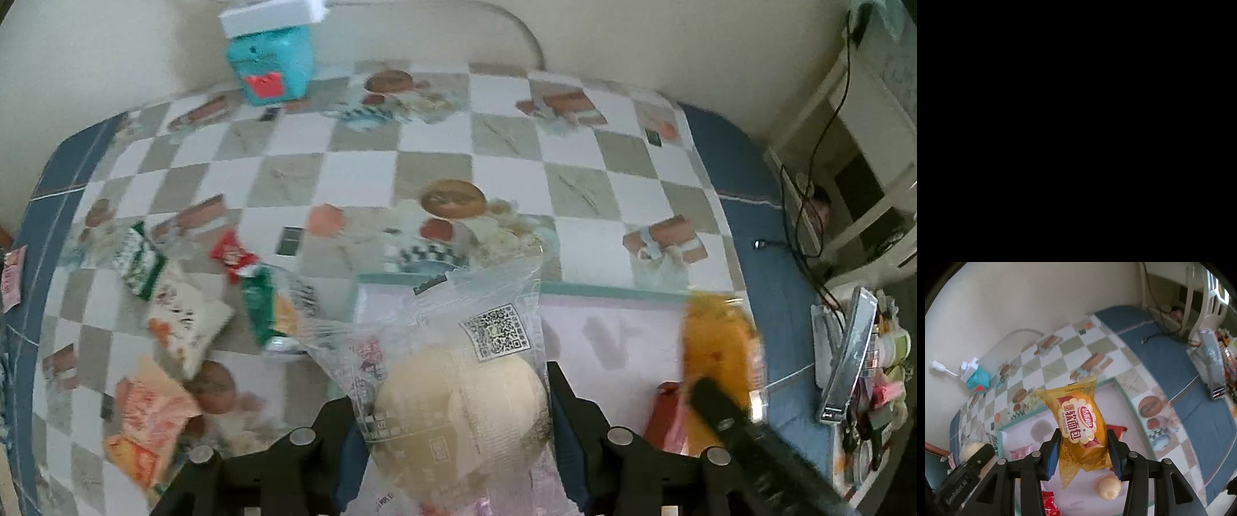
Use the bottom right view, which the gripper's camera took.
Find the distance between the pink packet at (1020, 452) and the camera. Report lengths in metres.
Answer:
0.188 metres.
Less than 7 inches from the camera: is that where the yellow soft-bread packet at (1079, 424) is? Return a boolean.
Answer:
True
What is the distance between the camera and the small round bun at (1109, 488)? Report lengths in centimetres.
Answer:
13.0 centimetres.
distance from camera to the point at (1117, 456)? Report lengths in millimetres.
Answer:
77 millimetres.
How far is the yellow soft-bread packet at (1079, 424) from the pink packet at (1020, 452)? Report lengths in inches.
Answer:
6.5 inches.
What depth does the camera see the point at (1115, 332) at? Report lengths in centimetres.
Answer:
28.9 centimetres.
